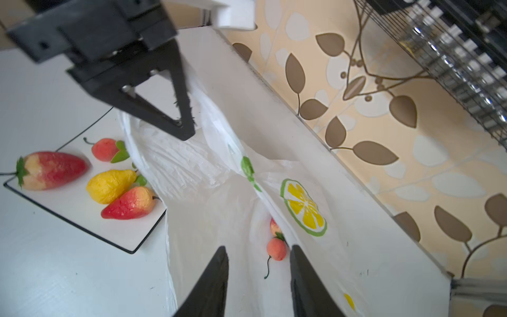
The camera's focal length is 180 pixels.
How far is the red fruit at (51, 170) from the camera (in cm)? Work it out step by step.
True size ≈ 5.3 cm
Endpoints: (49, 151), (54, 187)
Apparent size = √((54 - 49)² + (187 - 151)²) = 36 px
Depth = focal length × true size / apparent size = 180 × 5.3 / 36 = 26.5 cm
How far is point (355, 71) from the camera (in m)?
0.462
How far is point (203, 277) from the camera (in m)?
0.074
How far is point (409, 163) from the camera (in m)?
0.474
